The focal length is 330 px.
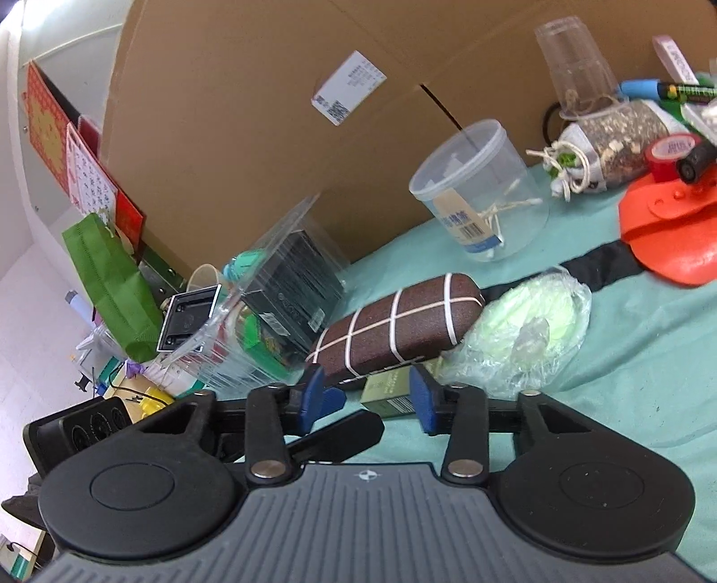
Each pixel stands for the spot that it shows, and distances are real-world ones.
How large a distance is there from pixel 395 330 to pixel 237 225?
37.6cm

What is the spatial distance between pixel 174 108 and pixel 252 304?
29.9cm

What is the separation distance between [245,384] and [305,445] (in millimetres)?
337

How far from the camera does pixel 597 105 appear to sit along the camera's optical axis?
0.606 feet

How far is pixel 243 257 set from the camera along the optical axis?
0.43 m

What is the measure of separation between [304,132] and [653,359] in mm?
366

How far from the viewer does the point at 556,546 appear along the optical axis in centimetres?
3.4

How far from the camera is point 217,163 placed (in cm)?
40.5

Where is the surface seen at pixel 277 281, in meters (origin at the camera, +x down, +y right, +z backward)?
(-0.011, -0.092, -0.327)

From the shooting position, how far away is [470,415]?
79mm

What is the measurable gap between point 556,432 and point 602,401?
0.225 feet

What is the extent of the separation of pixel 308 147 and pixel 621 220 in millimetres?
318

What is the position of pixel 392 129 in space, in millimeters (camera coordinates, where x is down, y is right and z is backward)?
(-161, 23, -305)

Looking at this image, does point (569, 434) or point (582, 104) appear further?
point (582, 104)

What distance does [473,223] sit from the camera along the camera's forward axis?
23.2cm

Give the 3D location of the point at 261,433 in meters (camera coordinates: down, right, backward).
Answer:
(0.033, -0.025, -0.069)

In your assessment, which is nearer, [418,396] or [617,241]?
[418,396]

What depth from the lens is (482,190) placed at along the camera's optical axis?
21.4 cm

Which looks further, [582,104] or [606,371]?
[582,104]

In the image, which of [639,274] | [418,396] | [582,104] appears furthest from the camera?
[582,104]

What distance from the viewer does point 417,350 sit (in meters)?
0.20

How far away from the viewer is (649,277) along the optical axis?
12.9 cm

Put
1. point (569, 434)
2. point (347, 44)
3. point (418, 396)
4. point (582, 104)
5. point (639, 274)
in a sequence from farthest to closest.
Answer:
point (347, 44) > point (582, 104) > point (639, 274) > point (418, 396) > point (569, 434)
